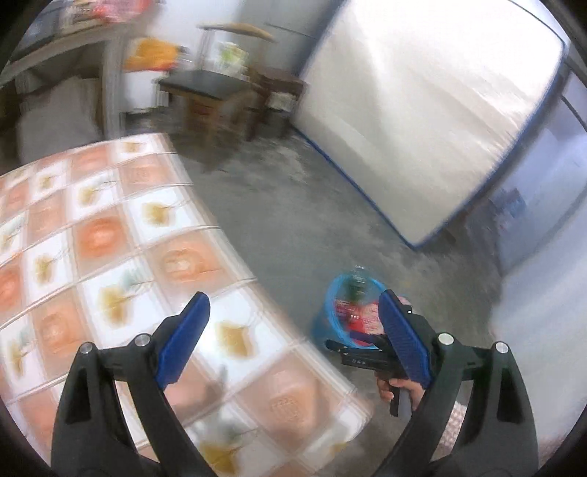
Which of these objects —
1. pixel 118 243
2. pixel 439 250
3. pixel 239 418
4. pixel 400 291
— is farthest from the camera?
pixel 439 250

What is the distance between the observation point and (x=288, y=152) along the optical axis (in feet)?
4.528

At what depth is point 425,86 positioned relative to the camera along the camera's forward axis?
87.6 centimetres

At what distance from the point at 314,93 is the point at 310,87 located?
7.3cm

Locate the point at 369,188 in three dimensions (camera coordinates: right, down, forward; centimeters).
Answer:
(45.9, -28.0, 131.4)

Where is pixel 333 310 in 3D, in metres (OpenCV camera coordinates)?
(0.105, 0.205, 0.573)

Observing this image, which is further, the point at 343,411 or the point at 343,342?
the point at 343,342

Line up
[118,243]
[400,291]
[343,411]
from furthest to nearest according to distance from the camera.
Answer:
[400,291], [118,243], [343,411]

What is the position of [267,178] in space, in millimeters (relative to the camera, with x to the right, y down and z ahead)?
(-142, -287, 1146)

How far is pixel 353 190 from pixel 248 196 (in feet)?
2.239

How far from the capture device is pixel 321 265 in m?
0.923

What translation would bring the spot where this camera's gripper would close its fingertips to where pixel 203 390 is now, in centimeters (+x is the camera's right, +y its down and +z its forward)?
(-8.8, 11.8, 3.6)

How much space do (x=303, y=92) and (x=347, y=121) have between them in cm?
33.6

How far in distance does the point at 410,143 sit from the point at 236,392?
128.7 centimetres

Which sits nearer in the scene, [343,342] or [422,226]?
[343,342]

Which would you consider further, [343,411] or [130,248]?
[130,248]

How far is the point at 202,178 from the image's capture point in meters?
0.990

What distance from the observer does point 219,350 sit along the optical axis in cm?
19.9

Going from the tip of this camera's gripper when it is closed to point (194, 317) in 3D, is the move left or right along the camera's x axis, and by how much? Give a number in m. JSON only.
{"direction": "left", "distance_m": 0.047}

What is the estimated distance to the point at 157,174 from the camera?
1.016 ft

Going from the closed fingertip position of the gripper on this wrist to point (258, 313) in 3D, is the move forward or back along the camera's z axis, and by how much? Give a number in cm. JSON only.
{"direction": "forward", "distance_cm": 11.3}

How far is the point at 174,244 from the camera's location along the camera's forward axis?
25.3cm

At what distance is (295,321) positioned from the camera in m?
0.735

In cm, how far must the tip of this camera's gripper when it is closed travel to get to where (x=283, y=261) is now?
74.6

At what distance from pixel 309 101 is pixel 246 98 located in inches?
24.12

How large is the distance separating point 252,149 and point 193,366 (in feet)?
4.196

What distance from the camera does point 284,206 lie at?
1063mm
